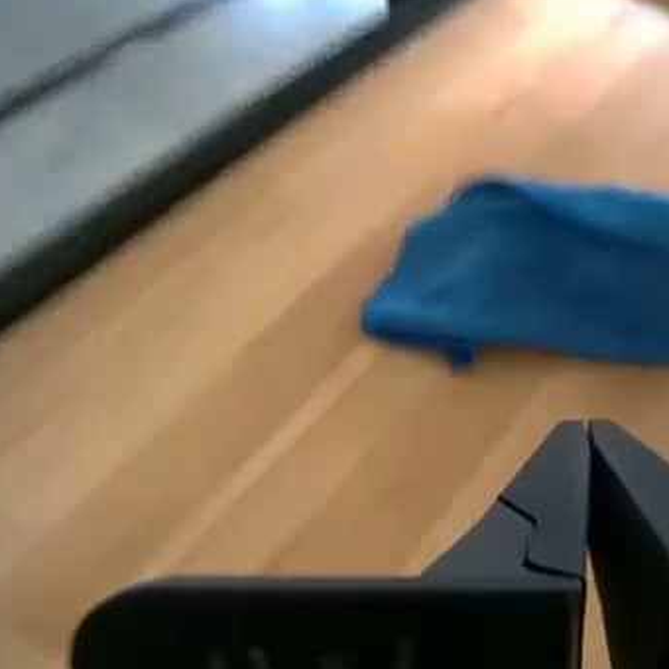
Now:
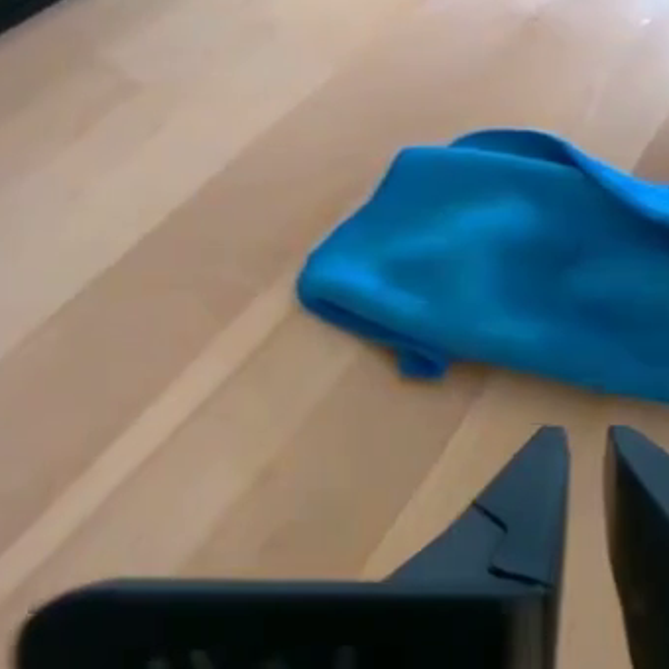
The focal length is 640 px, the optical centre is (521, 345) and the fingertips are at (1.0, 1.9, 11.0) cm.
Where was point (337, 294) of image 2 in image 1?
[391, 320]
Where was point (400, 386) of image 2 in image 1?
[448, 378]
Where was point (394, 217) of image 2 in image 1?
[419, 265]
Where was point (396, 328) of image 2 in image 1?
[443, 338]
